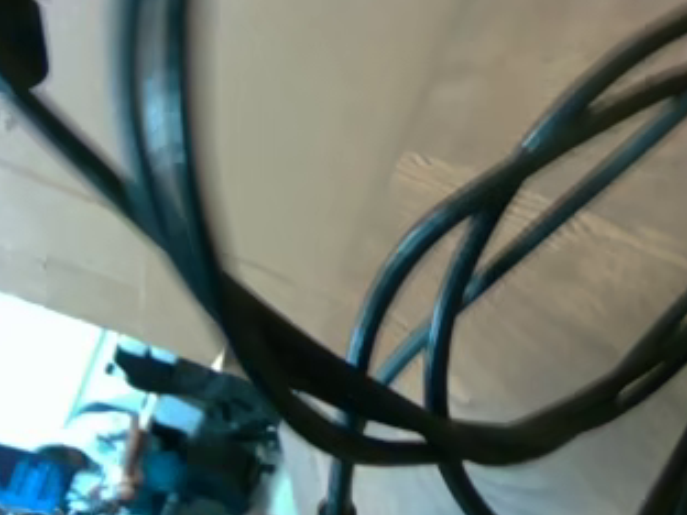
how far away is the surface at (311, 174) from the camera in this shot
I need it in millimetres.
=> 954 millimetres
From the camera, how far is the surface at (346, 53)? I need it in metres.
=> 0.927 metres
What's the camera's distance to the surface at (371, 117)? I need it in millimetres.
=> 954 millimetres
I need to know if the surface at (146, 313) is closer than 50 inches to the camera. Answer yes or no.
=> Yes
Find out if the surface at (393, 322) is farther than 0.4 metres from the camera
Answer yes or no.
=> Yes
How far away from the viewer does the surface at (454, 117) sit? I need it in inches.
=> 32.3 inches
